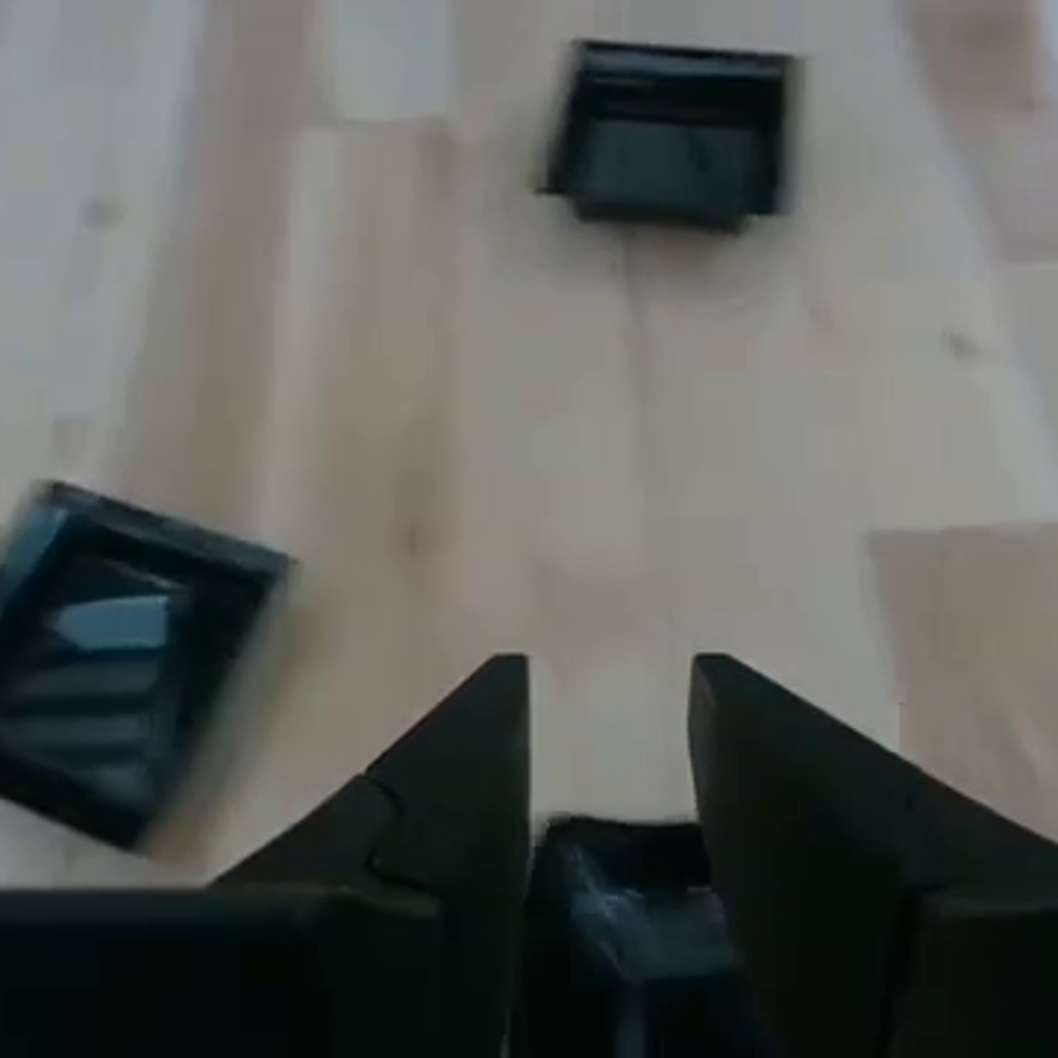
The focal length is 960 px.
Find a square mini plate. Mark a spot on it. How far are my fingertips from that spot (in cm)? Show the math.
Where the fingertips would meet: at (617, 705), depth: about 11.0 cm
Square mini plate: at (69, 689), depth: about 18.9 cm
Forward = object depth - fingertip depth = 18.9 - 11.0 = 7.9 cm
Right of the fingertips: about -10.2 cm
Down from the fingertips: about 1.1 cm
Distance = sqrt(forward^2 + right^2 + down^2) = sqrt(7.9^2 + (-10.2)^2 + 1.1^2) = 12.9 cm
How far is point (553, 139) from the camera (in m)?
0.252
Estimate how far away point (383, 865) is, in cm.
6.1
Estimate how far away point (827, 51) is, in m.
0.282
